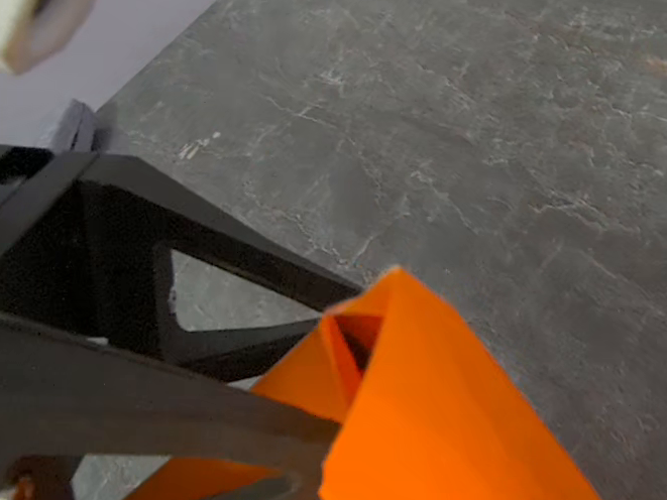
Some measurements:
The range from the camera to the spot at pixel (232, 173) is 50 cm.
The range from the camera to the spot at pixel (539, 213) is 32 cm.
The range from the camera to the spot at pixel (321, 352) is 17 cm.
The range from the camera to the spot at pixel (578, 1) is 38 cm.
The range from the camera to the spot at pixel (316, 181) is 44 cm.
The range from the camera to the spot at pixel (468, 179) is 36 cm.
